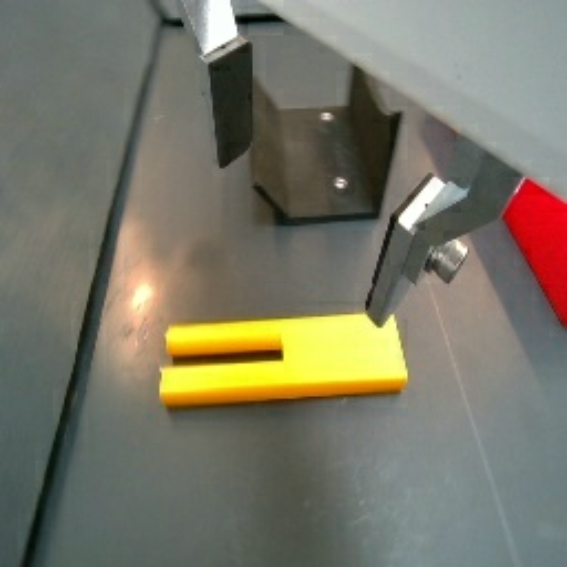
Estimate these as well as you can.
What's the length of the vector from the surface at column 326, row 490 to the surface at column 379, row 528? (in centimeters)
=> 3.1 cm
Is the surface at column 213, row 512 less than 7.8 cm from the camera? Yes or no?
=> No
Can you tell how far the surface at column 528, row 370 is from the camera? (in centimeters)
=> 22.7 cm
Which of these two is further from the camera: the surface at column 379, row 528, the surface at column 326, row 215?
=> The surface at column 326, row 215
